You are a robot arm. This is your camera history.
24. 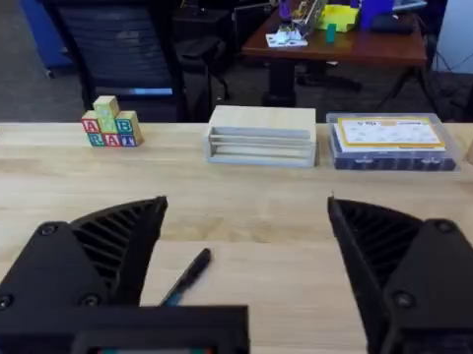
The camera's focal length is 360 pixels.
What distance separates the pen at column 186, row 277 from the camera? 0.429m
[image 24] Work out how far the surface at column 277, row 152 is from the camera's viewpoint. 0.614m
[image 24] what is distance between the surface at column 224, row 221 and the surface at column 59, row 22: 1.278m
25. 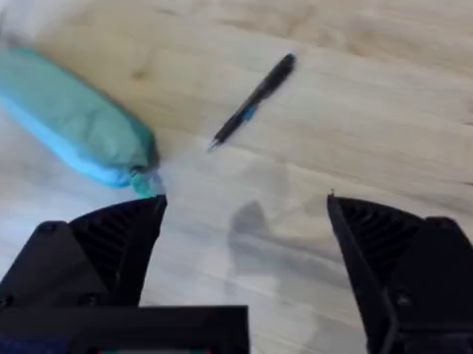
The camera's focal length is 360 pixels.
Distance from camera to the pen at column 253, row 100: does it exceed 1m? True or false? False
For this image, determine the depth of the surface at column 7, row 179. 0.453m
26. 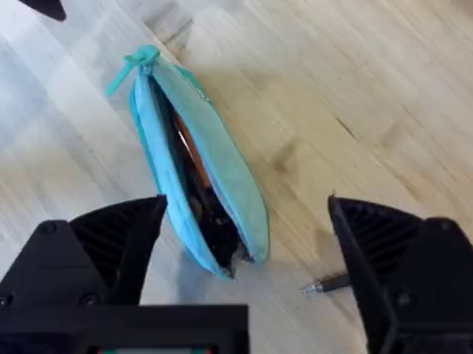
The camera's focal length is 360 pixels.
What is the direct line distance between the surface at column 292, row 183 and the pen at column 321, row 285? 0.107m
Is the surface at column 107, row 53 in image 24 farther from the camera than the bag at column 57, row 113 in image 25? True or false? True
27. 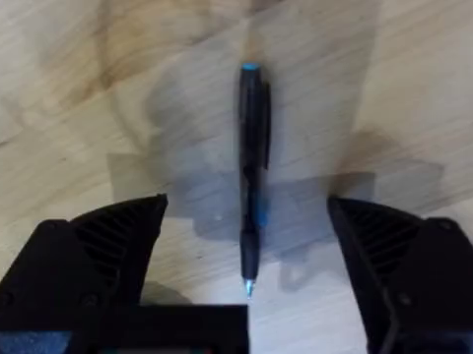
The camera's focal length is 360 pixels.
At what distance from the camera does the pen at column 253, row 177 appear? 0.199m
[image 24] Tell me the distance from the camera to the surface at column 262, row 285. 0.422m
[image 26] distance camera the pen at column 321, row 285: 0.355m
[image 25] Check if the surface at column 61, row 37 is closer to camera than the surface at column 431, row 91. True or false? False
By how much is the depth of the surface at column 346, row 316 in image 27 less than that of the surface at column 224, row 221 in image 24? 0.265m
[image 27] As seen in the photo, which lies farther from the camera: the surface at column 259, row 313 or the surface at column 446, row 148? The surface at column 259, row 313
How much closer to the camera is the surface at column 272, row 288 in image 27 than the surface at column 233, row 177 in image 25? 0.170m
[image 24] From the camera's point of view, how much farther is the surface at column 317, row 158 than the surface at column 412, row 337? 0.517m
